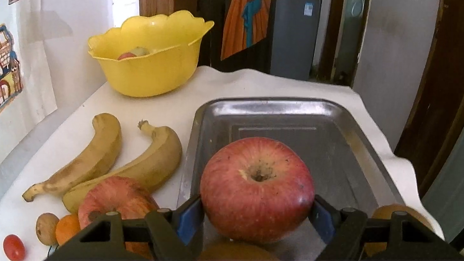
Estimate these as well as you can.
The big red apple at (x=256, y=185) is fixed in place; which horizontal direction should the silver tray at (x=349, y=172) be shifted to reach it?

Left

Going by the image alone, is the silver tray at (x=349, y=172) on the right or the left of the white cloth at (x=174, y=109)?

Right

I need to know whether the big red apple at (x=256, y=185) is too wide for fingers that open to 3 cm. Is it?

Yes

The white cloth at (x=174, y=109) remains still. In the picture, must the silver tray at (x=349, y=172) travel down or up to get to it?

Up

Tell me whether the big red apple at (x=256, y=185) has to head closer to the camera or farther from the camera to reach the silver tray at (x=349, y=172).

Farther

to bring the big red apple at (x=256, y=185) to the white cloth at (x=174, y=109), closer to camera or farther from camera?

Farther

